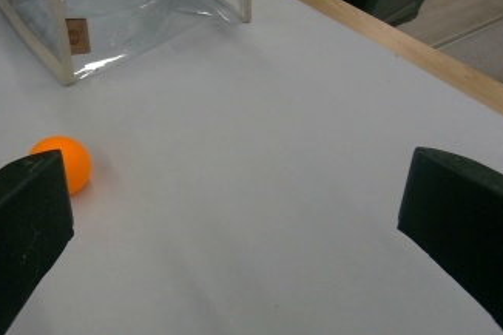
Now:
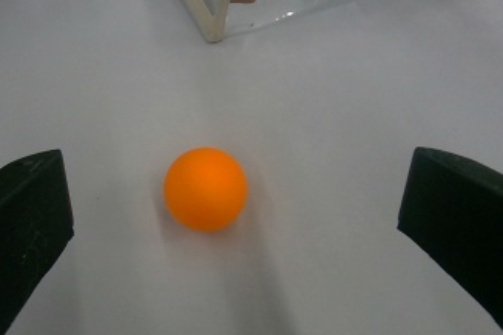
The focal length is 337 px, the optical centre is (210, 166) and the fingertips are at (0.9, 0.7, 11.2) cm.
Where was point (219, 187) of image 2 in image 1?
[70, 161]
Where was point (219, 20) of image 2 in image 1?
[67, 67]
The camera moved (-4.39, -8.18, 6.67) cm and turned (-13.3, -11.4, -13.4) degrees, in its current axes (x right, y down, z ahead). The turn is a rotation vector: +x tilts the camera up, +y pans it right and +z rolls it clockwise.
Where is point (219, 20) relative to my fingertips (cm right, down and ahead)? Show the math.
In image 1: (67, 67)
Lens distortion: small
Without the rotation = (67, 67) rotated by (13.3, 11.4, 13.4) degrees = (166, -42)
Parallax in y = -42 - 20 = -62 px
Pixels from centre = -42 - 166 = -208 px
Depth = (focal length * move down - pixels from centre * move ahead) / parallax = (337 * (-8.18) - (-208) * 6.67) / (-62) = (-2756.66 - (-1387.36)) / (-62) = -1369.3 / (-62) = 22.1 cm
Right of the camera = (x - centre x) * depth / focal length = (219 - 210) * 22.1 / 337 = 0.6 cm
Down from the camera = (y - centre y) * depth / focal length = (20 - 166) * 22.1 / 337 = -9.6 cm
From the fingertips = (right, down, depth) - fingertips = (0.6, -9.6, 22.1) - (0.9, 0.7, 11.2) = (-0.3, -10.3, 10.9) cm
Between the fingers? no
